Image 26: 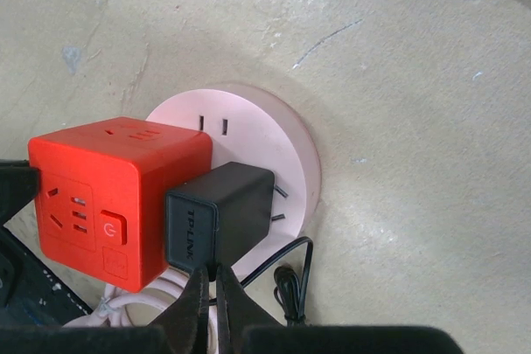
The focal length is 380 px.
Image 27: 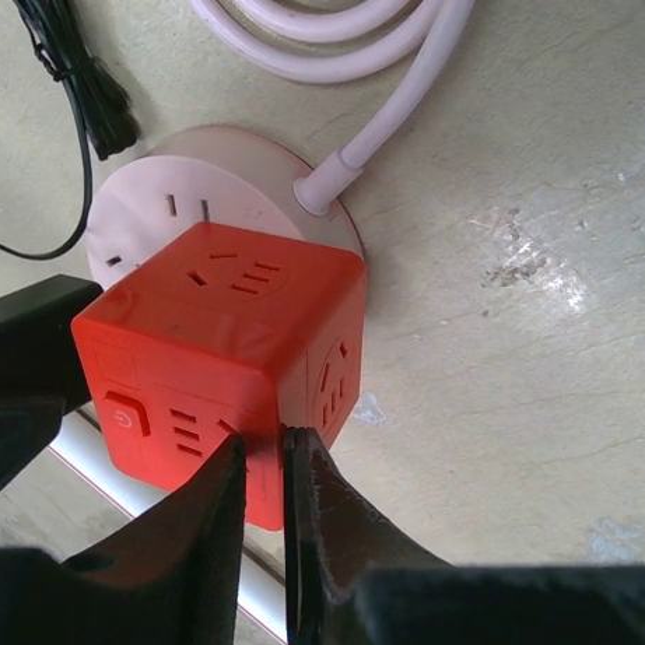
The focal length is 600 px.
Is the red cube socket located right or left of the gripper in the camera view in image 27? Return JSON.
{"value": "left"}

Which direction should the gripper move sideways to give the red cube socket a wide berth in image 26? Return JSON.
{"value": "right"}

